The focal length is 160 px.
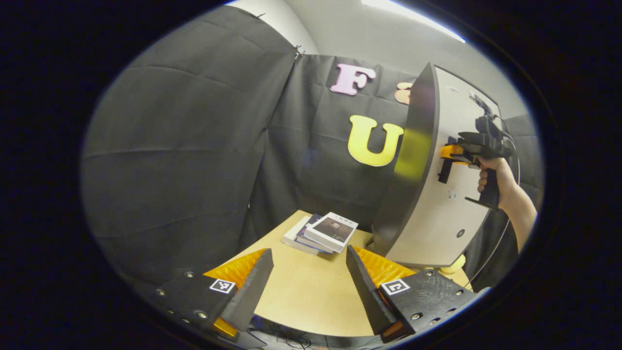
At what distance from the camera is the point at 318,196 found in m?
0.929

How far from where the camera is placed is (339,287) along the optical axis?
401 mm

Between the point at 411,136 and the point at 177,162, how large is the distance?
38.45 inches

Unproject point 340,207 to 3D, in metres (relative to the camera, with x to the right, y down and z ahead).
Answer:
(0.183, 0.207, 0.907)

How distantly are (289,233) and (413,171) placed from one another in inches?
21.88

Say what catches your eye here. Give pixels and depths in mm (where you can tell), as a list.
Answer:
- pale cabinet door (437, 209): 339 mm
- wooden table (301, 291): 360 mm
- cable (498, 243)

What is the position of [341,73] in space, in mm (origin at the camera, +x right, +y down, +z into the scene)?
(225, -852, 860)

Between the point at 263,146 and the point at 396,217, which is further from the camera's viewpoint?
the point at 263,146

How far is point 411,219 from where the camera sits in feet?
1.200

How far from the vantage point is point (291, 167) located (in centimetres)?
93.4

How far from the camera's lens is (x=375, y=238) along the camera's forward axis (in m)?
0.566

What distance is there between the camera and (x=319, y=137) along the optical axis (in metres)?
0.902

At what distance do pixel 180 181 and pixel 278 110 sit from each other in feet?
2.474

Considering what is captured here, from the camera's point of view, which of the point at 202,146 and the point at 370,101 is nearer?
the point at 202,146

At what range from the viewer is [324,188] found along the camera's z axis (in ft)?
2.997

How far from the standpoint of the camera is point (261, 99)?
2.555ft

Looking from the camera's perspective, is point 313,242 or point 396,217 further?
point 313,242

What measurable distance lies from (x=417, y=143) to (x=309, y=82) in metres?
0.861
